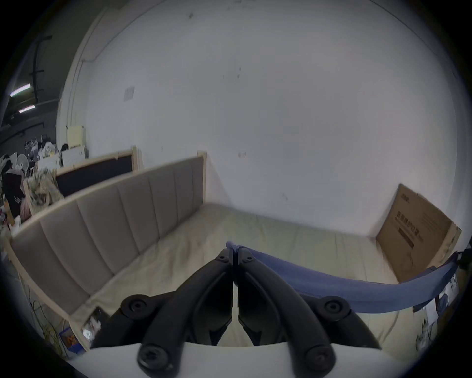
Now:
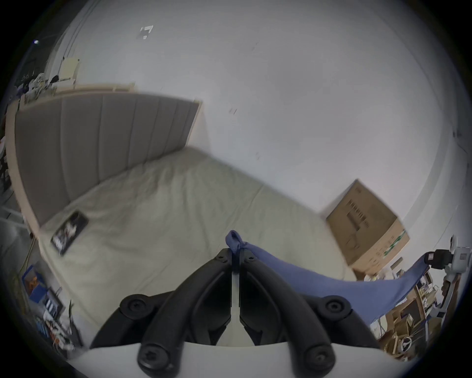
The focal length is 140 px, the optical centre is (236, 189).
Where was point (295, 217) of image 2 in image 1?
[342, 260]
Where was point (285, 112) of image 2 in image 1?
[301, 135]
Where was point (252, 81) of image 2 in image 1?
[252, 111]
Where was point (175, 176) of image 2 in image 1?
[192, 256]
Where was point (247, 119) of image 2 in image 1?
[261, 158]
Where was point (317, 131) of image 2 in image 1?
[345, 145]
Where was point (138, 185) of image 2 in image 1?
[152, 277]
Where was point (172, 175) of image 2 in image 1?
[189, 254]
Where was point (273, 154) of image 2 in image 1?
[303, 190]
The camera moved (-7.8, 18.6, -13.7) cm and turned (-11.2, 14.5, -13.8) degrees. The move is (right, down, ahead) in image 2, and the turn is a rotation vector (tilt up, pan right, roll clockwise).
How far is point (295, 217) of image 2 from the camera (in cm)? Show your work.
Same point in image 1: (342, 260)
Lens distortion: too large to triangulate
Estimated depth: about 89.9 cm
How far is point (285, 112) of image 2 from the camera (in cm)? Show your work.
Same point in image 1: (301, 135)
Lens distortion: too large to triangulate
Estimated depth: about 89.8 cm
